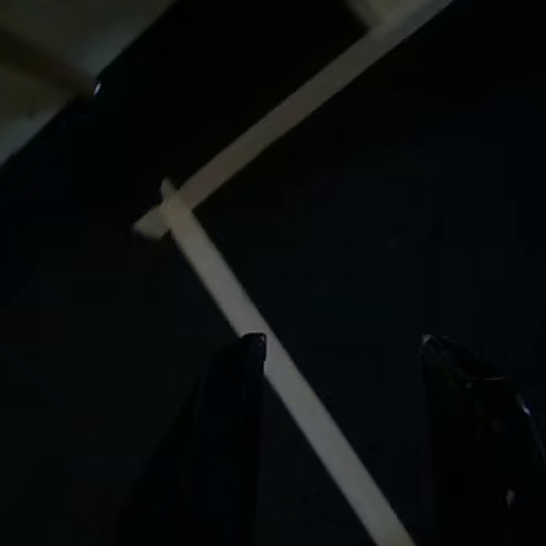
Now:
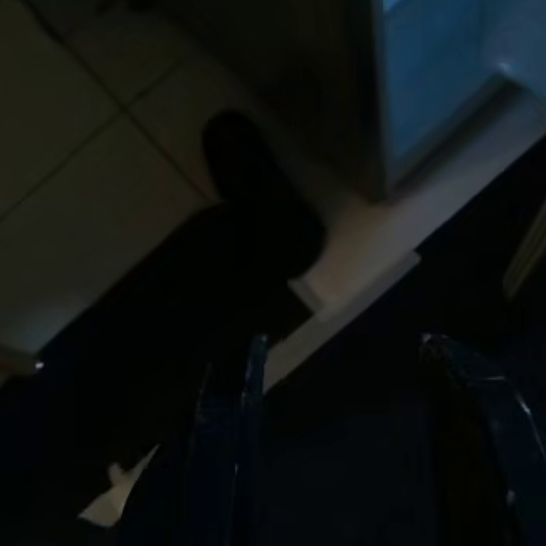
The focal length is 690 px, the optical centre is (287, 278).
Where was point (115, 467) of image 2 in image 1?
[166, 182]
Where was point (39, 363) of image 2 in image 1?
[98, 85]
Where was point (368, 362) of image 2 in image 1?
[423, 78]
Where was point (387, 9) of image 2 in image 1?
out of view
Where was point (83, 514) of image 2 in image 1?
[135, 226]
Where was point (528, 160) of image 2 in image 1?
out of view
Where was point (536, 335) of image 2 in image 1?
out of view
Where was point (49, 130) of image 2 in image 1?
out of view
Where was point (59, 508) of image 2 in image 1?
[115, 220]
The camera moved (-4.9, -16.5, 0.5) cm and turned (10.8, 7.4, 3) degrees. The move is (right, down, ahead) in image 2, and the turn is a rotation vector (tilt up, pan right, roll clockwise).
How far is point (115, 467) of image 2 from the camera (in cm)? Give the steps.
In image 1: (166, 182)
Lens distortion: small
Without the rotation = (166, 182) rotated by (-10.8, -7.4, -3) degrees = (71, 321)
Disparity in y = 321 − 467 = -146 px
Pixels from centre = 321 − 278 = 43 px
Depth = (focal length × move down − pixels from centre × move ahead) / disparity = (690 × (-16.5) − 43 × 0.5) / (-146) = (-11385 − 21.5) / (-146) = -11406.5 / (-146) = 78.1 cm
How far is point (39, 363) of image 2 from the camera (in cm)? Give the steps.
In image 1: (98, 85)
Lens distortion: small
Without the rotation = (98, 85) rotated by (-10.8, -7.4, -3) degrees = (-1, 227)
Disparity in y = 227 − 363 = -136 px
Pixels from centre = 227 − 278 = -51 px
Depth = (focal length × move down − pixels from centre × move ahead) / disparity = (690 × (-16.5) − (-51) × 0.5) / (-136) = (-11385 − (-25.5)) / (-136) = -11359.5 / (-136) = 83.5 cm
